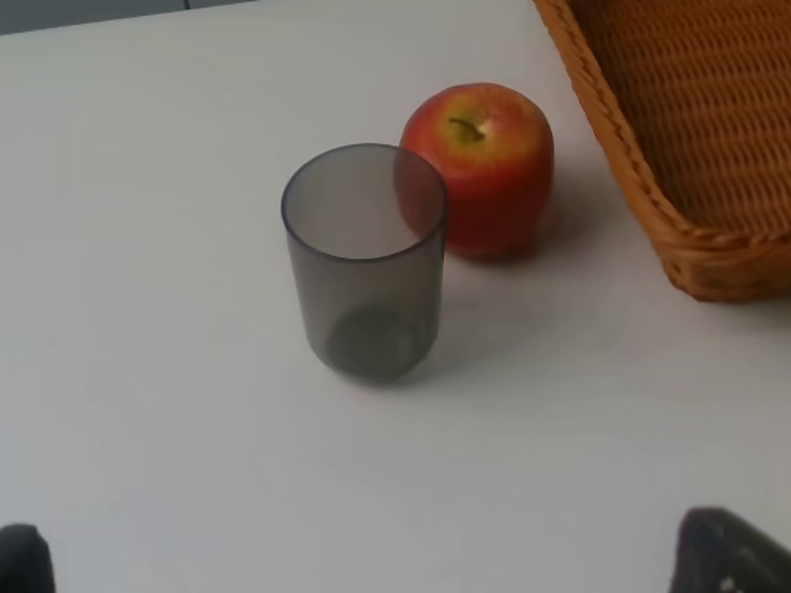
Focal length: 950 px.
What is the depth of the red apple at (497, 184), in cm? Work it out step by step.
Real size ≈ 9.0 cm
Edge pixels: (453, 86), (525, 246)
Apparent size = sqrt((525 - 453)^2 + (246 - 86)^2) = 175 px
Depth = focal length * real size / apparent size = 950 * 9.0 / 175 = 48.9 cm
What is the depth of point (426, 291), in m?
0.407
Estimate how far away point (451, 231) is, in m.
0.477
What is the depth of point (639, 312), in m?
0.471
